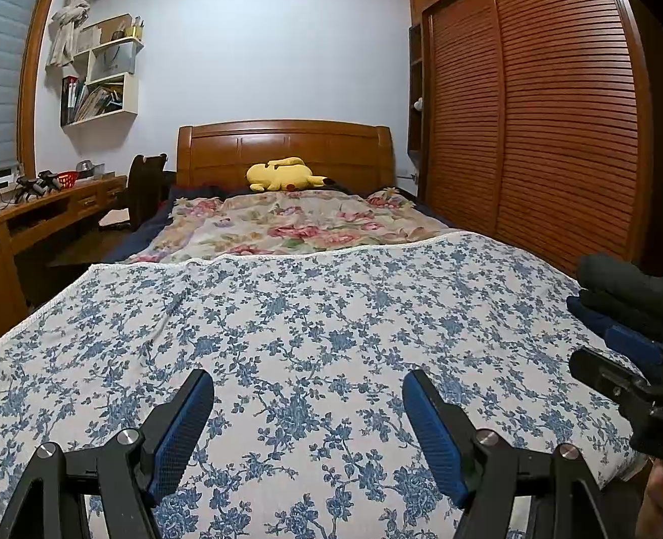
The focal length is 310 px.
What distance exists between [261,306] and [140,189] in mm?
1047

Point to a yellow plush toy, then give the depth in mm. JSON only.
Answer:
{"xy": [285, 174], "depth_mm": 1706}

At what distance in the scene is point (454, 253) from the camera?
85.6 centimetres

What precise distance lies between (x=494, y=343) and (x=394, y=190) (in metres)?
1.463

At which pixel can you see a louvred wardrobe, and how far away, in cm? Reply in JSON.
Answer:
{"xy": [541, 108], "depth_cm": 82.7}

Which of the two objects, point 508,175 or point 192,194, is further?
point 192,194

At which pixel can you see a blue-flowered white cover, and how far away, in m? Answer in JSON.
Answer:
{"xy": [305, 321], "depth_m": 0.525}

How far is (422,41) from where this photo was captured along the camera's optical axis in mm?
1578

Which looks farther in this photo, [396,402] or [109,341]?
[109,341]

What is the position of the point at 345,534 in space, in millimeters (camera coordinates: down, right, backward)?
(212, 16, -183)

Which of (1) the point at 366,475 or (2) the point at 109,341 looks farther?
(2) the point at 109,341

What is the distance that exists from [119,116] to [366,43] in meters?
1.763

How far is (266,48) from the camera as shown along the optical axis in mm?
1672

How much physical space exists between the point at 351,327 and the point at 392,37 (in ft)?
7.467

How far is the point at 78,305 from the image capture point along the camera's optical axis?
0.506m

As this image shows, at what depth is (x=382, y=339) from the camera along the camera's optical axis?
487 mm

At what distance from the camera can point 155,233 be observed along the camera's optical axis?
1025 mm

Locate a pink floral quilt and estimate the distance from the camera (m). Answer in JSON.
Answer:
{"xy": [294, 224], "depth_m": 1.210}

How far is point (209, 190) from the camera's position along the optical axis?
1618 mm

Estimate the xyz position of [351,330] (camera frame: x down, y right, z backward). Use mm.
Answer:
(100, 34, -509)

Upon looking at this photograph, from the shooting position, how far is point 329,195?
1.650 m
